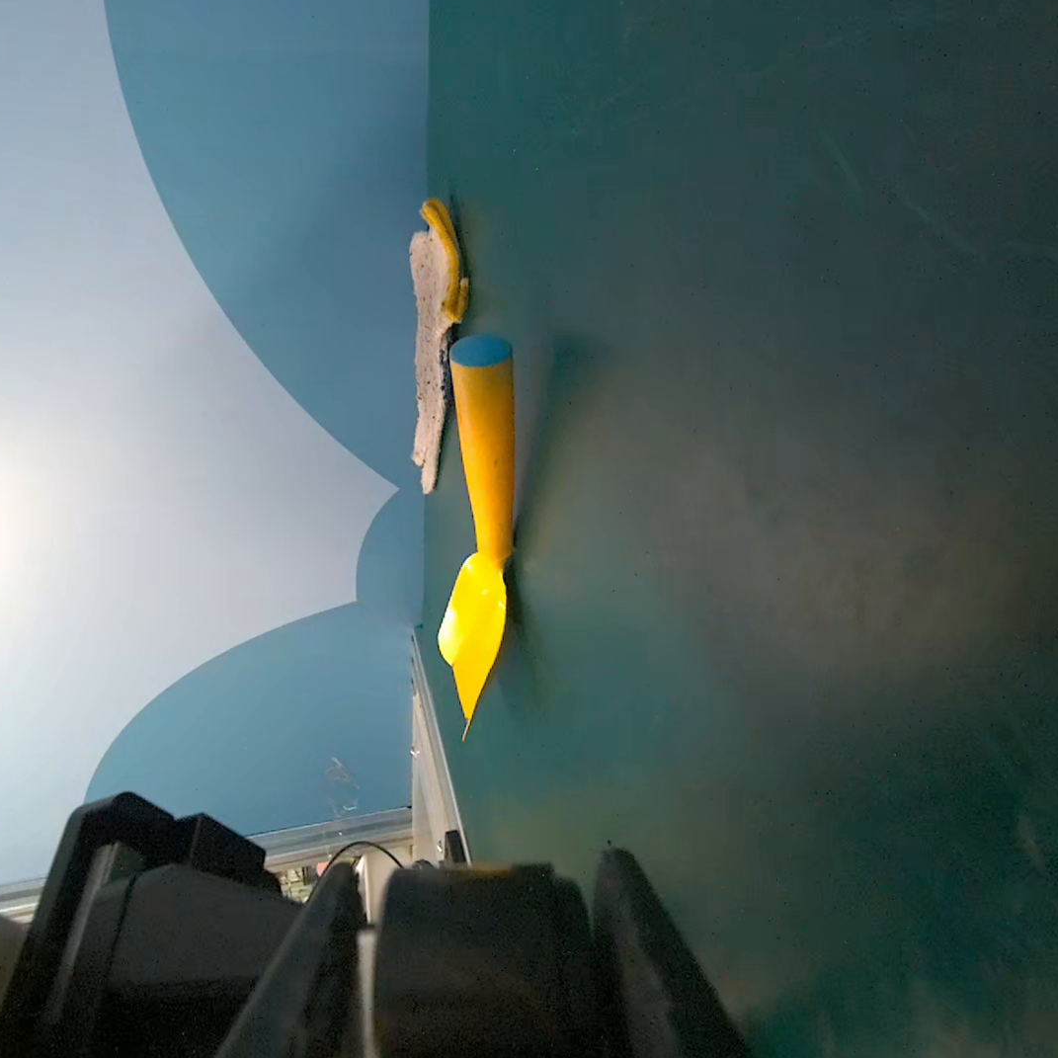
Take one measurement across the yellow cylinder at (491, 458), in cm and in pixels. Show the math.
True span ≈ 10.3 cm
Edge pixels: (478, 336), (503, 562)
Span in the image = √((503 − 478)² + (562 − 336)²) = 227 px
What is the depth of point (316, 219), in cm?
50.1
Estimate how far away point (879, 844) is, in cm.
12.0
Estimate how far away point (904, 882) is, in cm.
11.5
